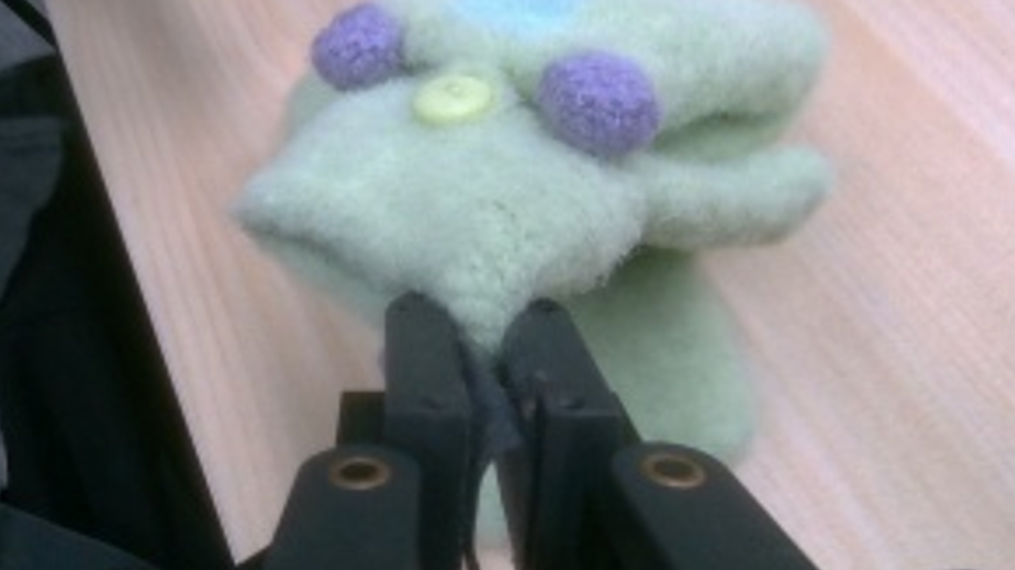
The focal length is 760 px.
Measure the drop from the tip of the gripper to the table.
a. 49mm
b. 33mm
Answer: a.
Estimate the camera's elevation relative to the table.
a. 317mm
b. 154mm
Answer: b.
